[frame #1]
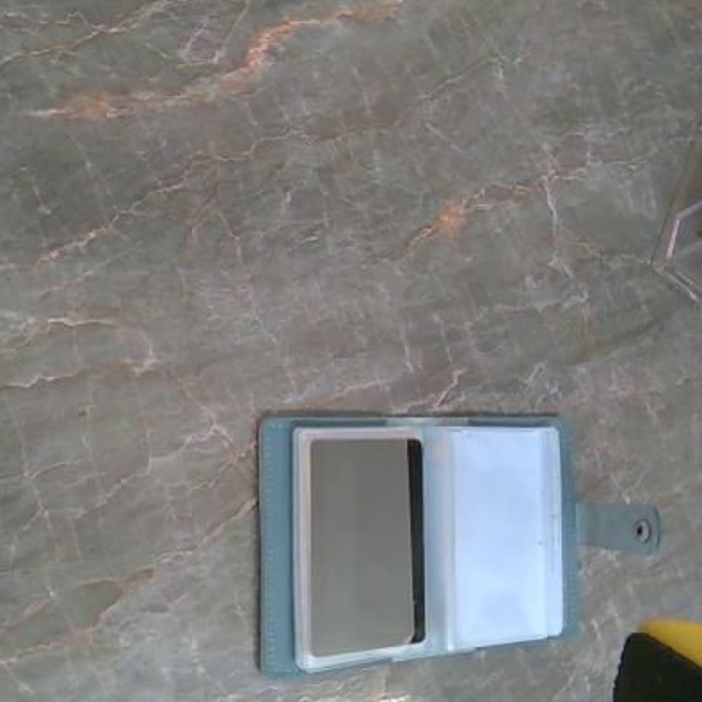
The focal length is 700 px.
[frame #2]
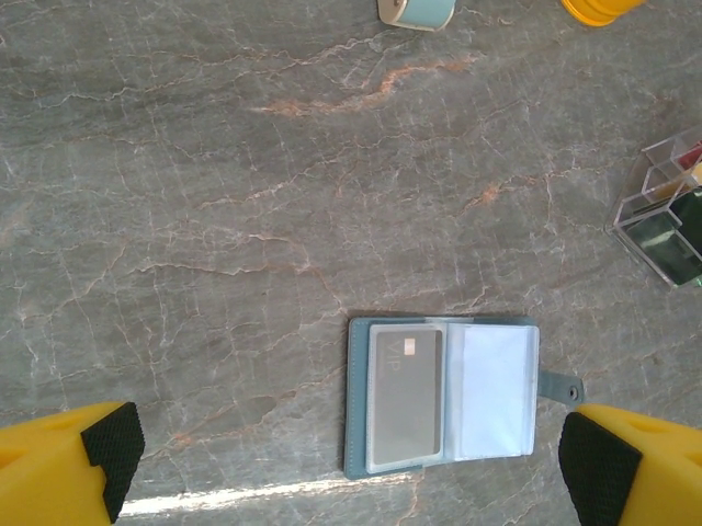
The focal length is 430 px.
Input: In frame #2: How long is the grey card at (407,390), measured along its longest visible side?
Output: 8.8 centimeters.
